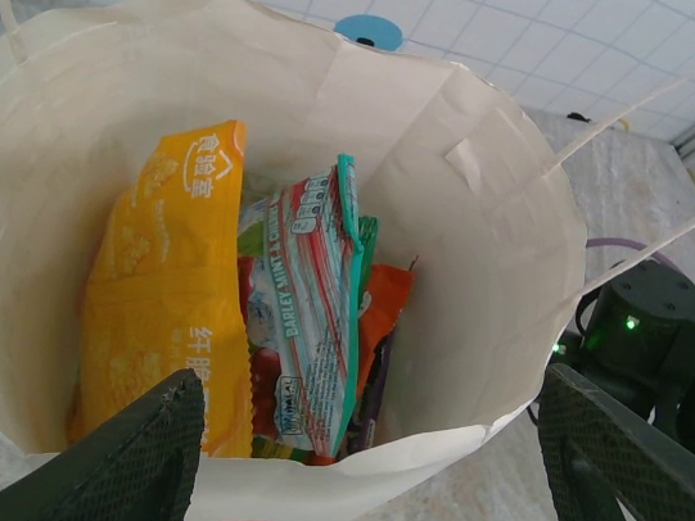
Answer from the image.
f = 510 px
### To pan the camera from the yellow packet seen at (167, 295) toward the green packet seen at (308, 308), which way should it turn, left or right? Format: JSON
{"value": "right"}

### After rotating the image 180 degrees, is the yellow packet seen at (167, 295) on the right or left of the green packet seen at (308, 308)? Format: JSON
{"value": "right"}

